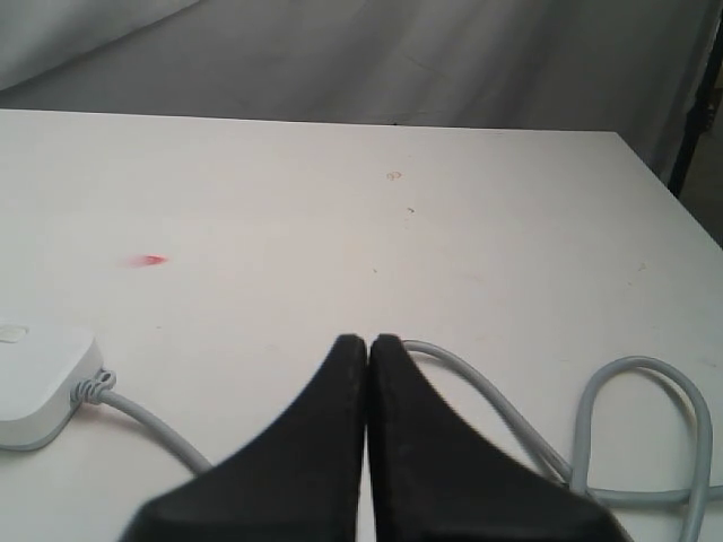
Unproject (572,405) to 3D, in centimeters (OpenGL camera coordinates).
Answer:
(12.6, -9.4, -33.4)

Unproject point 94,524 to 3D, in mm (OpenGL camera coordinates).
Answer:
(-124, -129, -261)

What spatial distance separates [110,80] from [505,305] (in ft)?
2.557

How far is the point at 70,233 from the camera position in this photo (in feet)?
1.504

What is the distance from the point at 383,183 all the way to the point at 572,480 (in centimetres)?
33.9

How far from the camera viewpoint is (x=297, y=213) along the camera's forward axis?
0.501m

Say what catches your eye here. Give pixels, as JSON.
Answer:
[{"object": "looped cord", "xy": [508, 412]}]

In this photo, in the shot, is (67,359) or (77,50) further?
(77,50)

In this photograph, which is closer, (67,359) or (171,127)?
(67,359)

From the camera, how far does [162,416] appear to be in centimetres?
31.4

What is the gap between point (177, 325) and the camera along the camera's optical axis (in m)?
0.374

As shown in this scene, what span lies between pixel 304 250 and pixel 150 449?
20.2 cm

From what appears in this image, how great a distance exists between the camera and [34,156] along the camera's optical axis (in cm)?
56.7

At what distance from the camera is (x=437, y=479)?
0.208 feet

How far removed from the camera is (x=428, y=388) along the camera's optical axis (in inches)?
3.63

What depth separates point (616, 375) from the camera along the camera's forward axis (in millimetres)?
356

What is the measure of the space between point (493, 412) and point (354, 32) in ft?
2.339

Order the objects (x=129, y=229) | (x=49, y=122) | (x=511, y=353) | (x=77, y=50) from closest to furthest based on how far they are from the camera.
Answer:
(x=511, y=353) → (x=129, y=229) → (x=49, y=122) → (x=77, y=50)
